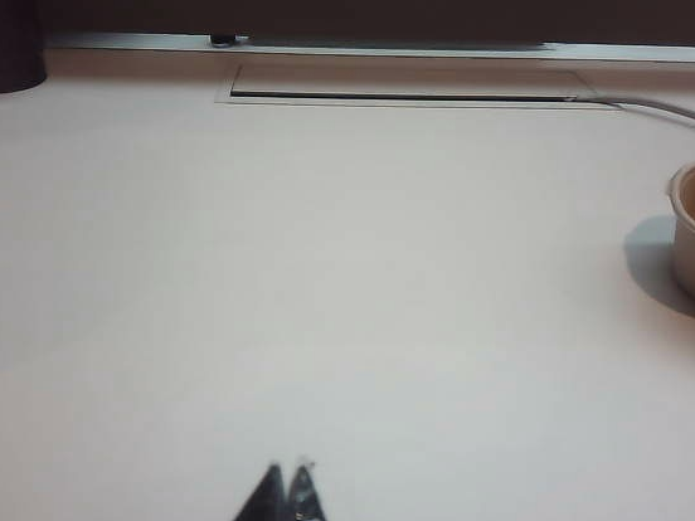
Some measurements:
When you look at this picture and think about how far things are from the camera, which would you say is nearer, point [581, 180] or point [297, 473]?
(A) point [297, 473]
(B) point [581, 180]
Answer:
A
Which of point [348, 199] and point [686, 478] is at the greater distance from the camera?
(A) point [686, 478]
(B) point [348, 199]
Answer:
B
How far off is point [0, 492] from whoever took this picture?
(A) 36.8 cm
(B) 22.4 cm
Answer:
B
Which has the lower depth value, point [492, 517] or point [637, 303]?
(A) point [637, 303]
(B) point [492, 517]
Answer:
B
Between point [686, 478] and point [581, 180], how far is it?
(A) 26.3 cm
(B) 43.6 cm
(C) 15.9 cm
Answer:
A
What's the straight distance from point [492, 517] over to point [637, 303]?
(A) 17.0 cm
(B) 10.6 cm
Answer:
A
